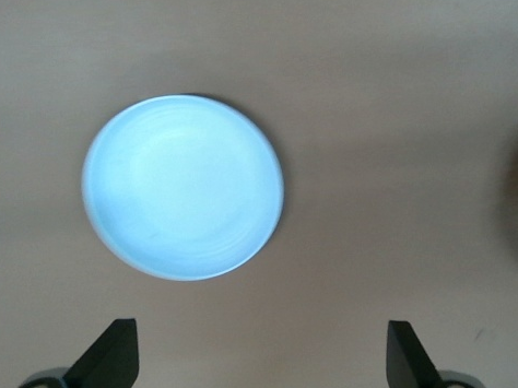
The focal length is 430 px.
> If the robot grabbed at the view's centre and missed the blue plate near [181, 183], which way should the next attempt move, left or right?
left
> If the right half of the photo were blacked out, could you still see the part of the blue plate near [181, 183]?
yes
